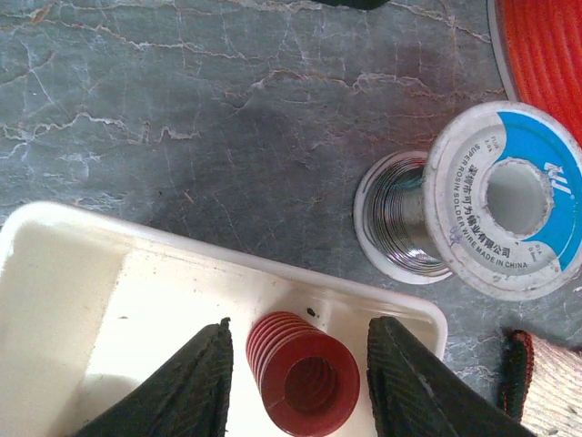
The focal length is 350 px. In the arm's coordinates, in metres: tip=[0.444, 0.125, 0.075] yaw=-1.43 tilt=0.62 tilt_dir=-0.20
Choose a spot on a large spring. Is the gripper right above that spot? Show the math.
Large spring: pixel (305, 378)
Spot straight below the gripper: (281, 328)
Offset right in the picture ≈ 0.006 m
Offset up in the picture ≈ -0.015 m
Picture right, in the arm's axes = (cos(yaw), sin(yaw)) = (cos(-1.43), sin(-1.43)) = (0.140, -0.990)
Picture up, in the arm's axes = (-sin(yaw), cos(yaw)) = (0.990, 0.140)
Move = offset right * picture right + offset up * picture up = 0.006 * (0.140, -0.990) + (-0.015) * (0.990, 0.140) = (-0.014, -0.008) m
Target = tip + move = (0.444, 0.125) + (-0.014, -0.008) = (0.430, 0.117) m
Length of the move = sqrt((-0.014)^2 + (-0.008)^2) = 0.016 m
Lined up (within 0.02 m)? 0.016 < 0.02, so yes
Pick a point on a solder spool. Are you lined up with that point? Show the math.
Solder spool: pixel (500, 200)
Spot straight below the gripper: (281, 328)
Offset right in the picture ≈ 0.067 m
Offset up in the picture ≈ 0.039 m
Picture right, in the arm's axes = (cos(yaw), sin(yaw)) = (cos(-1.43), sin(-1.43)) = (0.140, -0.990)
Picture up, in the arm's axes = (-sin(yaw), cos(yaw)) = (0.990, 0.140)
Move = offset right * picture right + offset up * picture up = 0.067 * (0.140, -0.990) + 0.039 * (0.990, 0.140) = (0.048, -0.061) m
Target = tip + move = (0.444, 0.125) + (0.048, -0.061) = (0.492, 0.064) m
Length of the move = sqrt(0.048^2 + (-0.061)^2) = 0.078 m
Lined up (within 0.02 m)? 0.078 >= 0.02, so no
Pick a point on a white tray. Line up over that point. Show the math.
White tray: pixel (109, 301)
Spot straight below the gripper: (281, 328)
Offset right in the picture ≈ -0.061 m
Offset up in the picture ≈ 0.006 m
Picture right, in the arm's axes = (cos(yaw), sin(yaw)) = (cos(-1.43), sin(-1.43)) = (0.140, -0.990)
Picture up, in the arm's axes = (-sin(yaw), cos(yaw)) = (0.990, 0.140)
Move = offset right * picture right + offset up * picture up = -0.061 * (0.140, -0.990) + 0.006 * (0.990, 0.140) = (-0.003, 0.061) m
Target = tip + move = (0.444, 0.125) + (-0.003, 0.061) = (0.441, 0.186) m
Length of the move = sqrt((-0.003)^2 + 0.061^2) = 0.061 m
Lined up before the move (within 0.02 m)? 0.061 >= 0.02, so no
